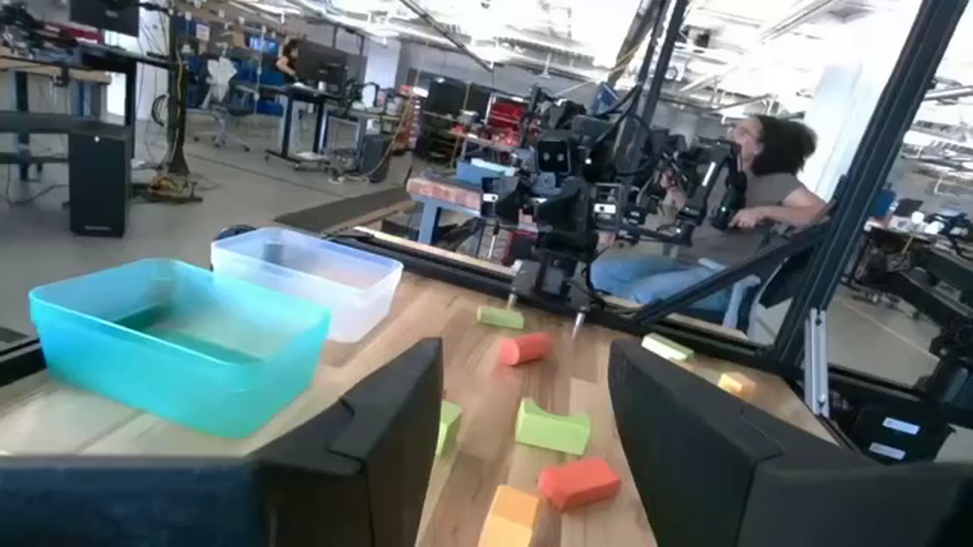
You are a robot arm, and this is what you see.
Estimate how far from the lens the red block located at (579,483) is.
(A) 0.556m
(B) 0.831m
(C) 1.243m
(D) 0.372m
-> (D)
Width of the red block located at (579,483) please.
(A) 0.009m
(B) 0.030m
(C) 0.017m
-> (B)
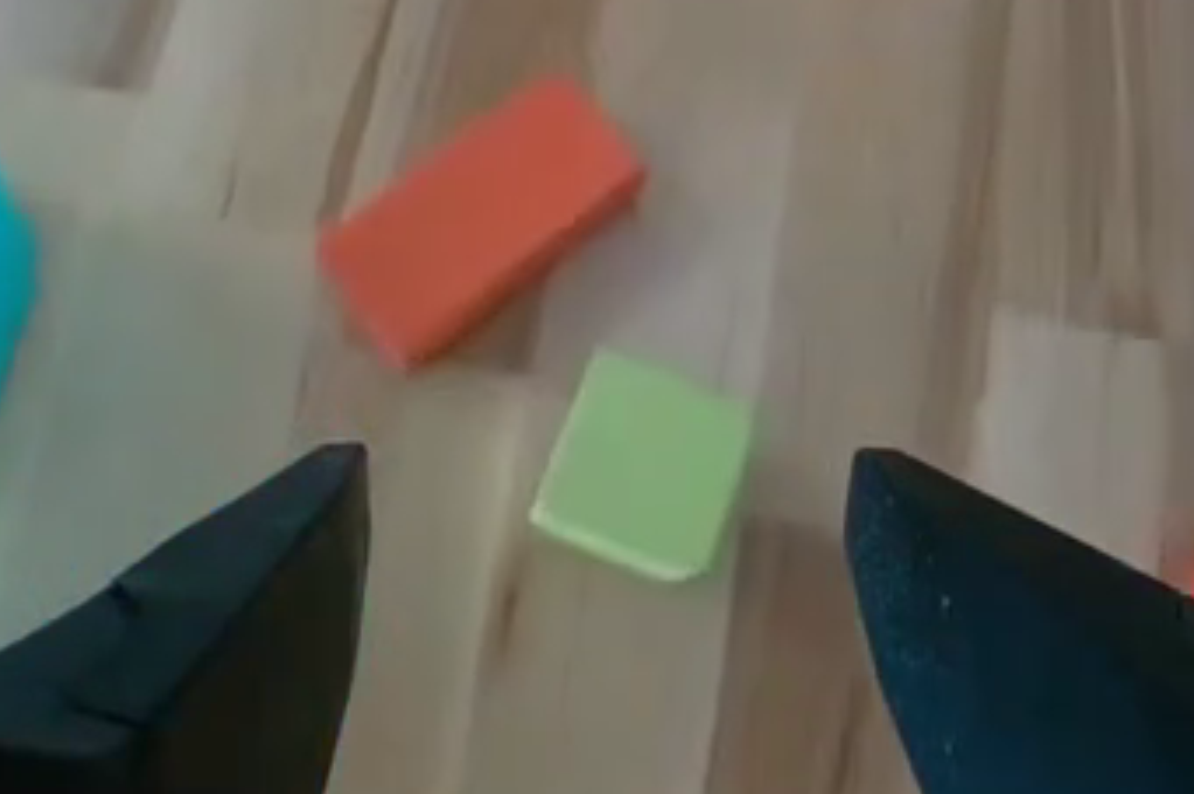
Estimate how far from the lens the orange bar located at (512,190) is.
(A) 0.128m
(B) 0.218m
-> (B)
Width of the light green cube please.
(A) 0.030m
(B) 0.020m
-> (A)
